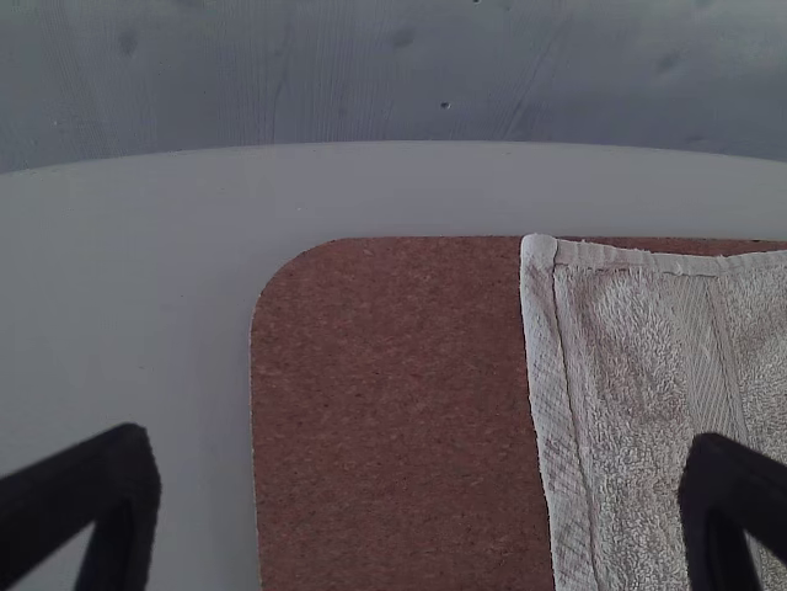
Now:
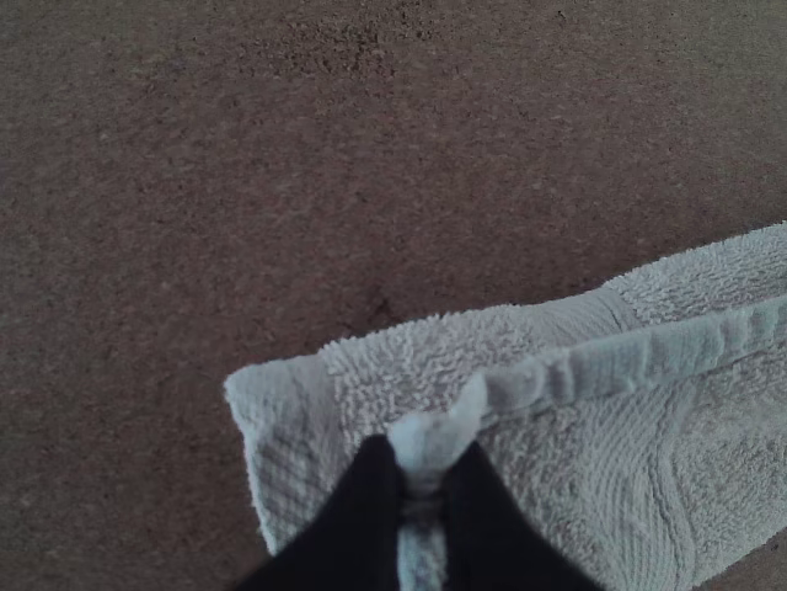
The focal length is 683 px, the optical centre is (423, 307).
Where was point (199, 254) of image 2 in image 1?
out of view
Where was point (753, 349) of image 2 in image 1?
out of view
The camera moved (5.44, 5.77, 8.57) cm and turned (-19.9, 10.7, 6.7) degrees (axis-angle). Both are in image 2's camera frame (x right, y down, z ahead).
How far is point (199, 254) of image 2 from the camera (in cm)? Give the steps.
In image 1: out of view, so can't triangulate
Depth ≈ 14.2 cm
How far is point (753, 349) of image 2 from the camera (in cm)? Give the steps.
In image 1: out of view, so can't triangulate
Depth ≈ 18.6 cm
